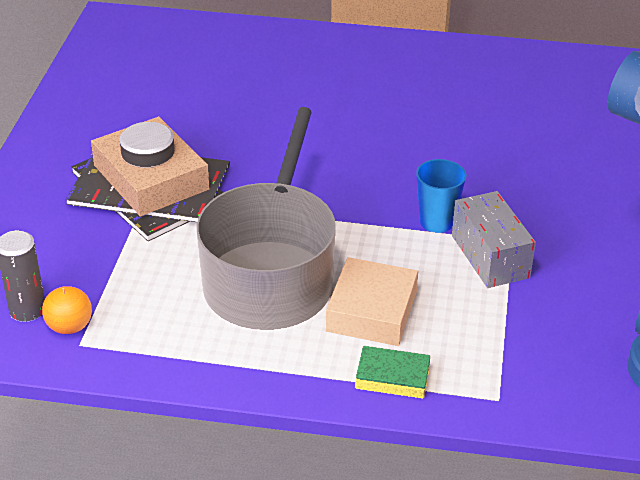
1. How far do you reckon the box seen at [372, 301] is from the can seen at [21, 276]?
49 cm
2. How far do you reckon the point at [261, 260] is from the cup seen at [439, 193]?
29 cm
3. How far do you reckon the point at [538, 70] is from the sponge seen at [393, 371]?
86 cm
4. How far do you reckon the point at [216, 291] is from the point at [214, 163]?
34 cm
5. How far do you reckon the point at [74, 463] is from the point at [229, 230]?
103 cm
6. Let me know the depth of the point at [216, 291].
177 cm
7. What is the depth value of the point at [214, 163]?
205 cm
